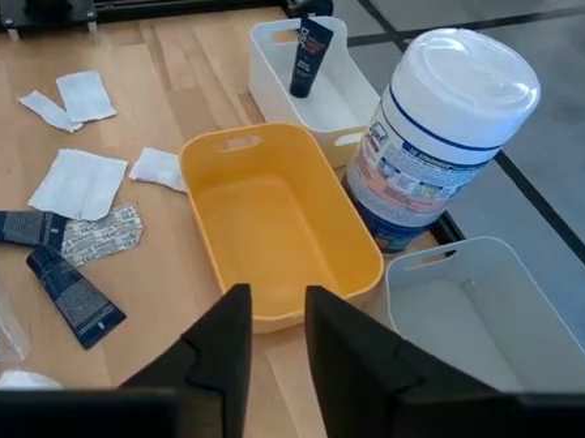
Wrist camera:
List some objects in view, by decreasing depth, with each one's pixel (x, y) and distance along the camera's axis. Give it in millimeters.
1. white plastic basket: [341, 102], 591 mm
2. white wipe: [85, 98], 542 mm
3. dark blue tube: [314, 41], 524 mm
4. white wipe: [54, 115], 521 mm
5. white wipe: [154, 166], 497 mm
6. yellow plastic basket: [273, 215], 478 mm
7. white wipe: [79, 184], 470 mm
8. dark blue tube: [90, 316], 388 mm
9. white plastic canister: [453, 98], 302 mm

